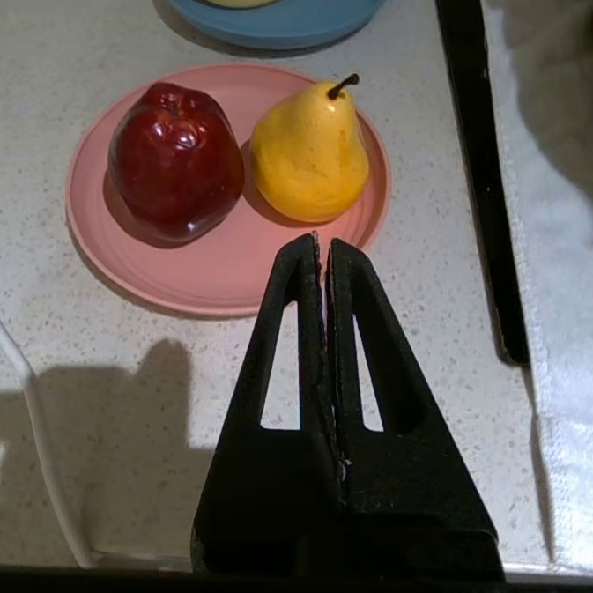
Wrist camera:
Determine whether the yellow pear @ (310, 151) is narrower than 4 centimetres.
No
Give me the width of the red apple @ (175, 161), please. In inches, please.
3.0 inches, roughly.
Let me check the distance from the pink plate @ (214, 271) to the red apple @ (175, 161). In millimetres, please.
Roughly 78 millimetres in a straight line.
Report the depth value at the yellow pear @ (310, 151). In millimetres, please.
Approximately 306 millimetres.
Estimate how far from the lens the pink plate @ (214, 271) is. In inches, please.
The camera is 13.6 inches from the pink plate @ (214, 271).
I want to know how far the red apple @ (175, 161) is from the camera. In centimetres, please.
That's 29.3 centimetres.
